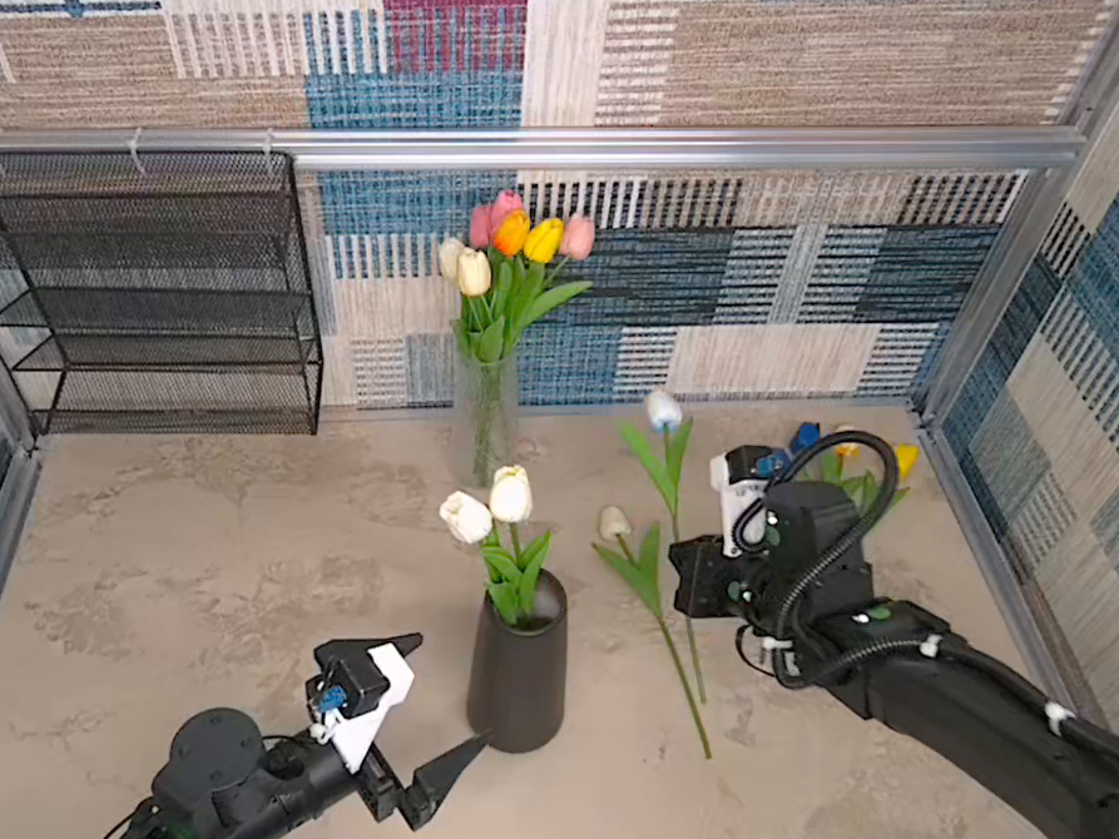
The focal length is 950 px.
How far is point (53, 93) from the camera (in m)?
0.933
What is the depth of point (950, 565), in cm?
110.0
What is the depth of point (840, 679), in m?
0.652
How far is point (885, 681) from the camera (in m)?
0.617
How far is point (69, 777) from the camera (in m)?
0.935
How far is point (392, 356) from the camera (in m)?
1.222
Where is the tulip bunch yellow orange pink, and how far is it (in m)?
(521, 289), 0.990 m
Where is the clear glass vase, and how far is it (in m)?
(491, 391), 1.067 m
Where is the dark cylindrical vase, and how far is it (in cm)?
(519, 674), 88.4 cm
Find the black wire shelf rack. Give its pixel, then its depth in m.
(124, 293), 1.124 m
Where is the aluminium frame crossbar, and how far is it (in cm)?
(263, 149), 93.9 cm
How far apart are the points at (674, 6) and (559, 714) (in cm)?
68.7
